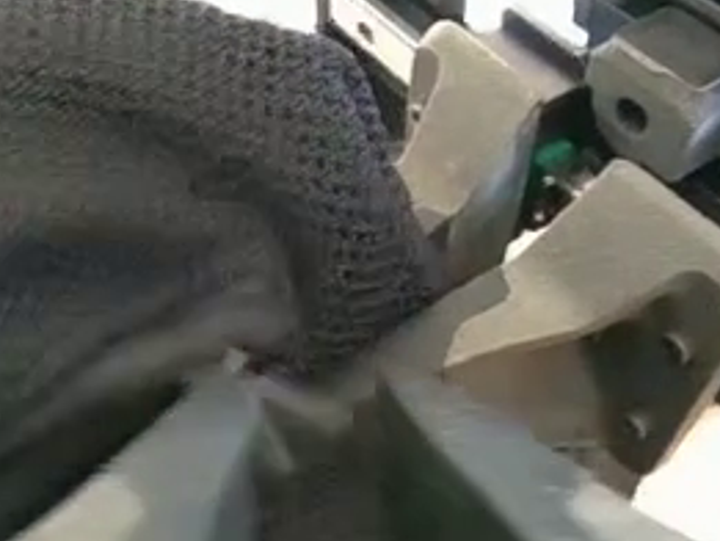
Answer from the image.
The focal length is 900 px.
point 70,194 z-depth (centimetres) = 9.8
point 266,266 depth (centimetres) = 11.0
point 144,28 to point 688,393 dist (centimetres) = 9.8
point 70,194 / point 575,274 distance (centimetres) = 8.3
point 362,473/point 688,393 farther from lens = point 688,393
how much farther point 555,249 is than point 144,28 (centimetres) = 4.4
viewer distance to point 575,274 (centimetres) = 14.7
